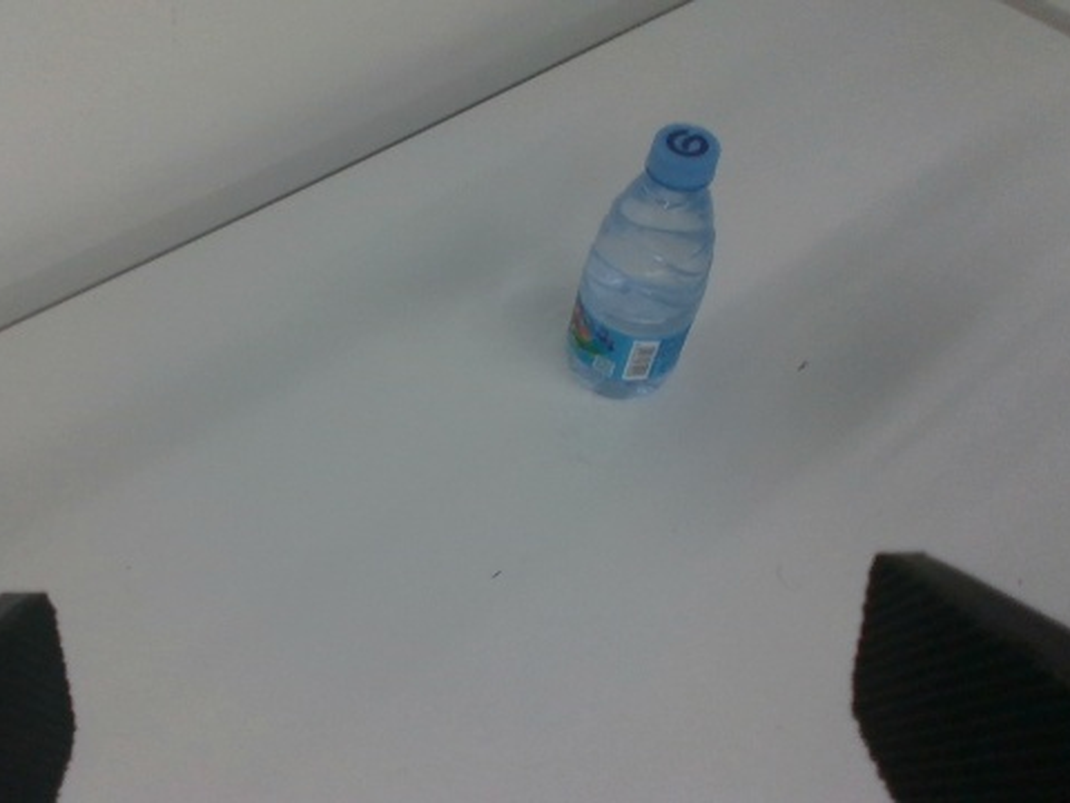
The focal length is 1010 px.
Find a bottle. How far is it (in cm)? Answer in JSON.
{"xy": [649, 257], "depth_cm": 49.6}
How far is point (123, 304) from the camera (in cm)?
60.5
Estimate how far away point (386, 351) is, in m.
0.590
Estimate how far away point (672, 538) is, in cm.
52.2
